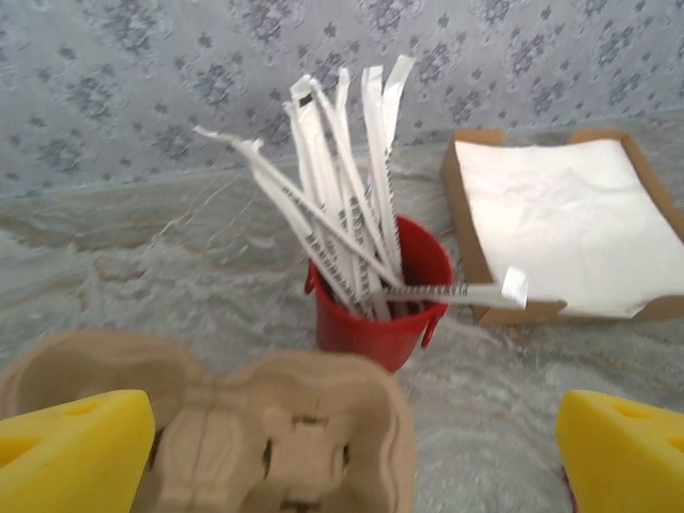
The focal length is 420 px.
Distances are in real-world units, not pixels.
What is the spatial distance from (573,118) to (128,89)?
0.56 metres

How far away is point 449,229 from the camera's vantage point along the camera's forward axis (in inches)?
18.01

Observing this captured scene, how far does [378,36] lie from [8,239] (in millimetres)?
429

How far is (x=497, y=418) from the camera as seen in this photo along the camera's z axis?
0.35 m

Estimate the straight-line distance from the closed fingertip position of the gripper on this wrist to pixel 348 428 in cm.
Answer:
17.0

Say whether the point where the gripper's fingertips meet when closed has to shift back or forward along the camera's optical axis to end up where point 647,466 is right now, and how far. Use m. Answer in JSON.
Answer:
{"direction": "back", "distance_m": 0.027}

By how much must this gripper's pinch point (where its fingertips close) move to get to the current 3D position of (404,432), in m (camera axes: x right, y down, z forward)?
(0.029, 0.058, 0.129)

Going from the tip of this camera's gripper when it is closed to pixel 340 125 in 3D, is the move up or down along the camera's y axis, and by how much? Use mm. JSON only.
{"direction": "up", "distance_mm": 116}

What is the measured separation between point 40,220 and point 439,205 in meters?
0.43

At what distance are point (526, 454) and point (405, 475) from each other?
180 mm

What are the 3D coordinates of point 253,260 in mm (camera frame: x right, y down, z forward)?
(-94, 3, 425)

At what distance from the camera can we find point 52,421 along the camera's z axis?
0.07 m

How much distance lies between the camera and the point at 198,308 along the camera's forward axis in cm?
39.3

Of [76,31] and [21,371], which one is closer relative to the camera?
[21,371]

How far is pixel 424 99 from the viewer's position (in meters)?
0.50

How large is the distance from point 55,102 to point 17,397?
30.5 cm

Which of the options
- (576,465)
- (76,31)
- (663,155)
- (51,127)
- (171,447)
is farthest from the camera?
(663,155)

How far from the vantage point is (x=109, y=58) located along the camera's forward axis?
1.216ft

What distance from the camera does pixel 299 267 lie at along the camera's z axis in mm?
423

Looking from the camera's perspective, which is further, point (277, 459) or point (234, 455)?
point (277, 459)

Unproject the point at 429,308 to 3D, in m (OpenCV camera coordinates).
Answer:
(0.058, 0.036, 0.299)

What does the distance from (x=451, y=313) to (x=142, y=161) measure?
1.233ft

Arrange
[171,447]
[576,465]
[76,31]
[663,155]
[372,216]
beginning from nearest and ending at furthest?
[576,465] < [171,447] < [372,216] < [76,31] < [663,155]

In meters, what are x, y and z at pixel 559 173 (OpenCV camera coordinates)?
(0.233, -0.092, 0.457)

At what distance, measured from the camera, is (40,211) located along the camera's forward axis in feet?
1.46

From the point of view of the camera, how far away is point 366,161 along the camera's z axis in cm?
50.8

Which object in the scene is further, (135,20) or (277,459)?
(135,20)
